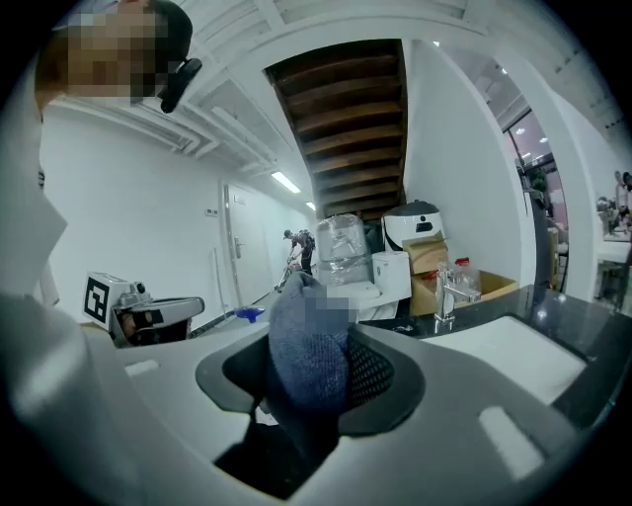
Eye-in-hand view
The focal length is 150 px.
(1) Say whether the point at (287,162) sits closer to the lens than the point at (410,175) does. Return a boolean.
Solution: False
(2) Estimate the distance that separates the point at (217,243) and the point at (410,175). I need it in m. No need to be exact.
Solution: ~2.8 metres.
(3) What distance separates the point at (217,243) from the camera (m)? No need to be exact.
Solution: ~1.9 metres.
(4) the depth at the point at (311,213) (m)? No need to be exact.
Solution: ~5.4 metres.
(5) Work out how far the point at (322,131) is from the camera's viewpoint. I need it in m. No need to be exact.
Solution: ~1.4 metres.
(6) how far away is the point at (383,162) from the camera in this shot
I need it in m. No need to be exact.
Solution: ~1.7 metres.
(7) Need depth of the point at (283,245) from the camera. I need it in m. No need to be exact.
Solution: ~3.7 metres.
